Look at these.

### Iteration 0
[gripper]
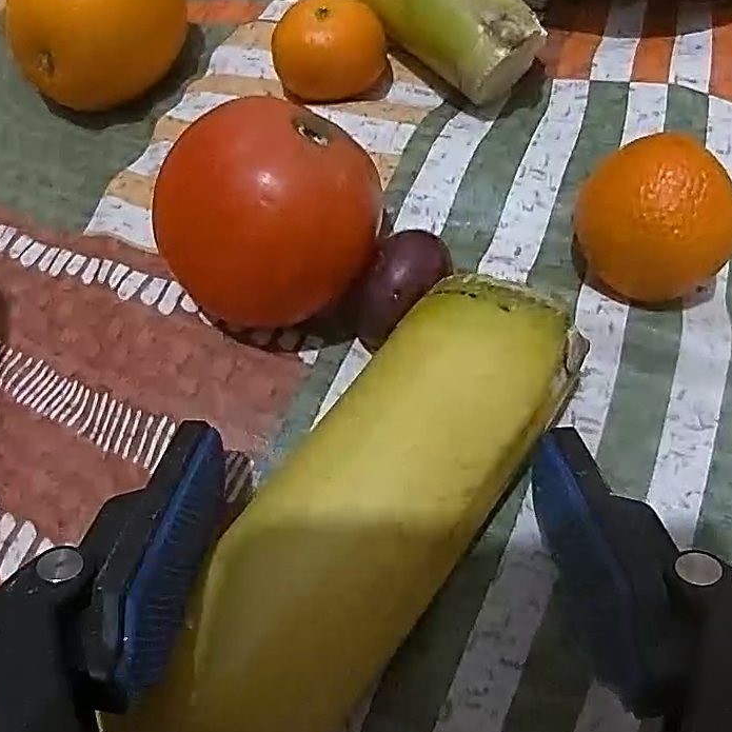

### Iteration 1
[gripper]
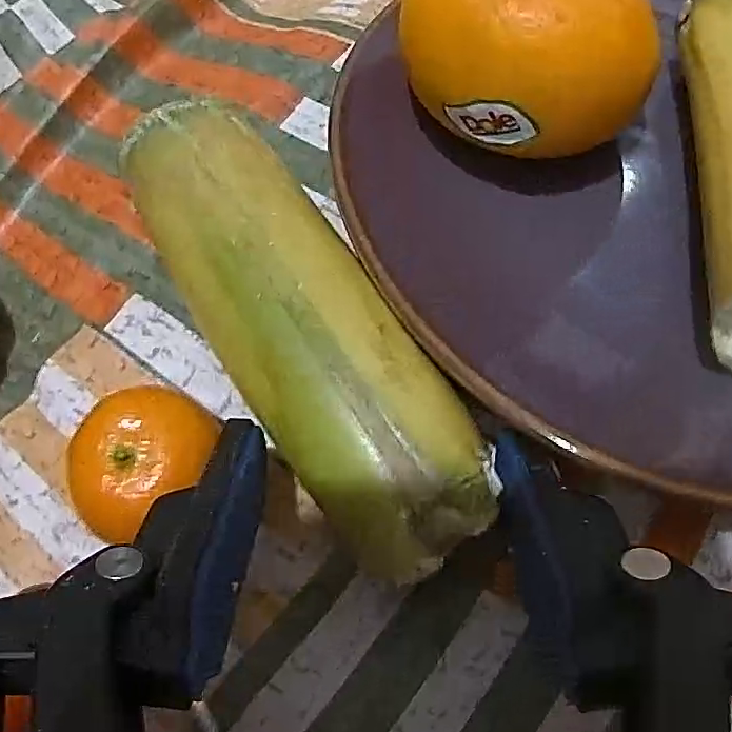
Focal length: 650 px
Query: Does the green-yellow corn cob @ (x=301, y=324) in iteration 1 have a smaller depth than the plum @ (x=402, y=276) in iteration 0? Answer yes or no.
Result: yes
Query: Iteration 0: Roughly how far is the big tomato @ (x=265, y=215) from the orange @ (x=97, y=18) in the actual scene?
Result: 11.1 centimeters
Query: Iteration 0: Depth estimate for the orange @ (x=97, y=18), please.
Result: 17.7 centimeters
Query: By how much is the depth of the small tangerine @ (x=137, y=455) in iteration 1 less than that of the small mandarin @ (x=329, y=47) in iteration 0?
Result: 6.5 centimeters
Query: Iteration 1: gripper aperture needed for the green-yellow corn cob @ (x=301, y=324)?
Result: 3.2 centimeters
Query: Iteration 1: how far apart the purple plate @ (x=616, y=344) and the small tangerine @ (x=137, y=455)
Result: 9.5 centimeters
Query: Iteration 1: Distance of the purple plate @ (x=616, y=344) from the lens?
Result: 12.5 centimeters
